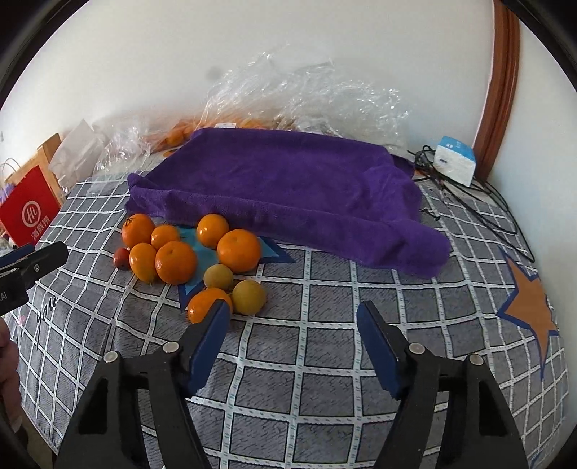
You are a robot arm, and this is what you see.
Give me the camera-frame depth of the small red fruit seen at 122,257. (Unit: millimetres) I'd say 186 mm.
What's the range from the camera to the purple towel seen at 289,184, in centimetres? That's 28.5 cm.
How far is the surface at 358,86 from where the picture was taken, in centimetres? Roughly 32.6 cm from the viewpoint.
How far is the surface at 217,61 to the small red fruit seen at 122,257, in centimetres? approx 47.2 cm
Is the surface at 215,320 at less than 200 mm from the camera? yes
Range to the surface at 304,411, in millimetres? Roughly 117 mm.
